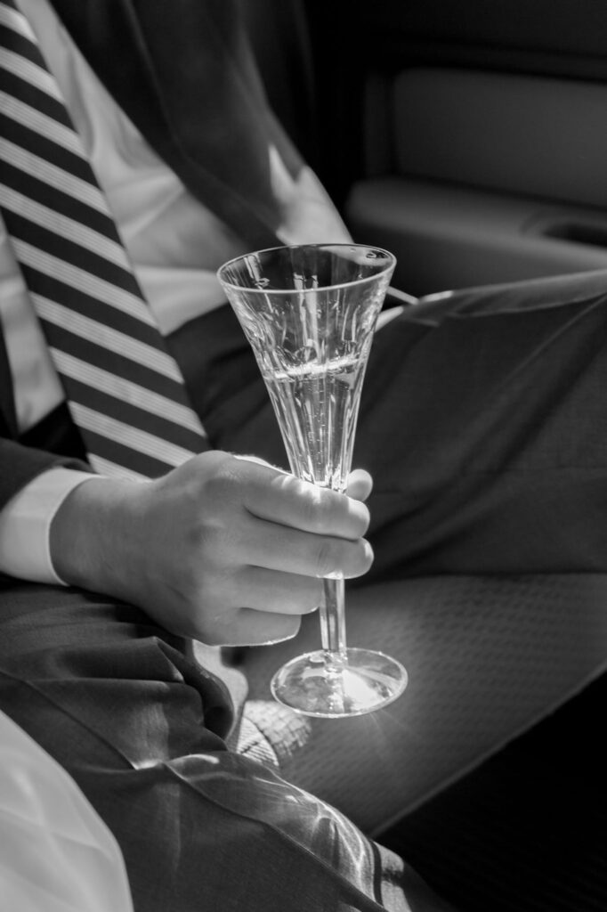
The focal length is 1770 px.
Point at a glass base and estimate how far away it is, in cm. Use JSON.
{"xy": [339, 682], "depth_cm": 83.4}
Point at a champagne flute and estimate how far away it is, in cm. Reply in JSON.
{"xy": [319, 427], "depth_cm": 78.0}
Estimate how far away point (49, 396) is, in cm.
93.6
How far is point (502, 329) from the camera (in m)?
0.938
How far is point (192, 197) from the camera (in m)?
1.004
